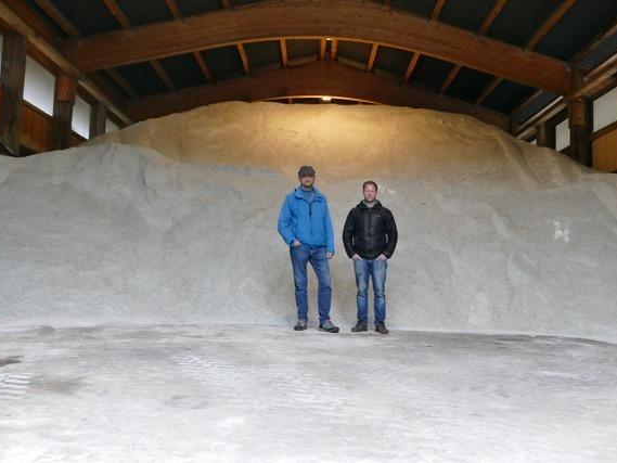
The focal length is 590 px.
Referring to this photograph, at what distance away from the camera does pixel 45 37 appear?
11.1m

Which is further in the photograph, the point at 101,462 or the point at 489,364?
the point at 489,364

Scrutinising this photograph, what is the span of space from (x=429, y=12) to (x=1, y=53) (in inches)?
315

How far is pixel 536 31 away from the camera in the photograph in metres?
11.4

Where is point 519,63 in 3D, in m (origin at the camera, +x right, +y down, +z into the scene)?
(4.34, -3.45, 12.03)

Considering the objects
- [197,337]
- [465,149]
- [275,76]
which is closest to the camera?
[197,337]

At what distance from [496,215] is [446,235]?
0.95 meters

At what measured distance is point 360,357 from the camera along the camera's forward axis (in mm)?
3594

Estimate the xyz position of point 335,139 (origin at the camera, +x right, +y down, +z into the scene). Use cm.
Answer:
(53, -180, 1151)

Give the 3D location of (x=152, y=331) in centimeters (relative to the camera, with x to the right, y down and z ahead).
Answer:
(-125, 80, 476)

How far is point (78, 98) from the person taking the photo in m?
13.4

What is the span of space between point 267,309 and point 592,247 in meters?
4.08

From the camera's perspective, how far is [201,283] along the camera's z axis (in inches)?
265

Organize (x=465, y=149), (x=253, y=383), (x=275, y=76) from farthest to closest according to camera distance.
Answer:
(x=275, y=76), (x=465, y=149), (x=253, y=383)

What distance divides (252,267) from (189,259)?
84 centimetres

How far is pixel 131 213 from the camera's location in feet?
27.2

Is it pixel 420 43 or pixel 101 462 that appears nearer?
pixel 101 462

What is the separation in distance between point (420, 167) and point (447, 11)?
3604 millimetres

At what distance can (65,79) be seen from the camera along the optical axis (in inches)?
468

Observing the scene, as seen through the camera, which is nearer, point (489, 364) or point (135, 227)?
point (489, 364)

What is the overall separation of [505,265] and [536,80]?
21.9ft

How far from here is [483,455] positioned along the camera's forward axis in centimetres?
173

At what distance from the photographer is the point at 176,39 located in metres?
12.0
